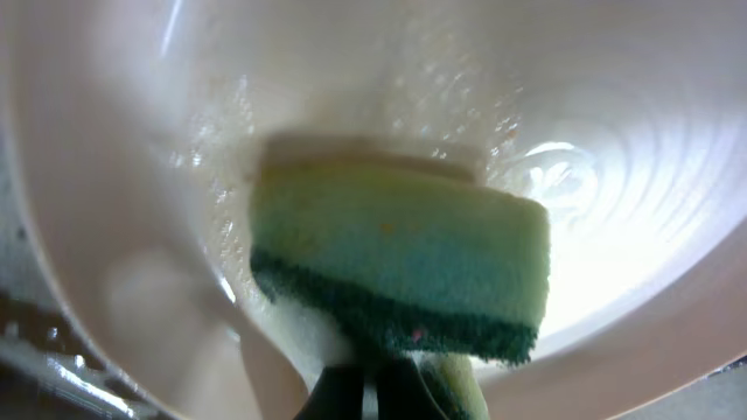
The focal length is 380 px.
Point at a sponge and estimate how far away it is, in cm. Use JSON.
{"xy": [403, 249], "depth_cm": 7.3}
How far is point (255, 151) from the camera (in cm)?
6.9
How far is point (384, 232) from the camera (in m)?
0.07
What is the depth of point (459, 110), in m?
0.07
